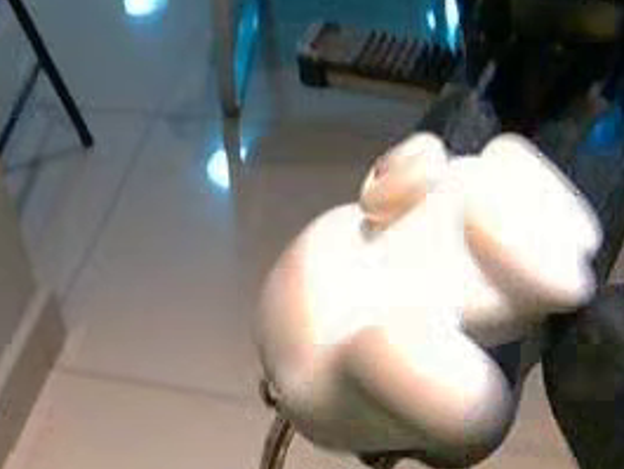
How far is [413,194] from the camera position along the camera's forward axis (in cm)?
12.8

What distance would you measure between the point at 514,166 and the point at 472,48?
0.160 ft

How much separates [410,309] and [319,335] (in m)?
0.012

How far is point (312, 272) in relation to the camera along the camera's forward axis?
126 millimetres

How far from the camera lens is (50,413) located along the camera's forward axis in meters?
1.086

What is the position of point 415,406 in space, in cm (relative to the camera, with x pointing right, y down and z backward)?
(1.1, 2.0, -11.1)

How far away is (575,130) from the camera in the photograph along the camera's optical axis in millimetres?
163

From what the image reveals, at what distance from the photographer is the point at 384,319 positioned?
11.5 centimetres

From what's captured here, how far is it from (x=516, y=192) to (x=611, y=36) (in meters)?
0.049

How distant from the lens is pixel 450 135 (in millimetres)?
155

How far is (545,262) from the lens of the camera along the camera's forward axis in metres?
0.112

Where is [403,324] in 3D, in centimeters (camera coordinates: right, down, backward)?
(1.0, 1.1, -11.4)

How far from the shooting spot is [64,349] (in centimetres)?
115.0

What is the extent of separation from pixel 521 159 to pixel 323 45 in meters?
0.088

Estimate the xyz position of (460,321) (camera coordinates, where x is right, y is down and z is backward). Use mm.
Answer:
(17, 10, -115)

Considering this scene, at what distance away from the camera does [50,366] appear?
44.36 inches
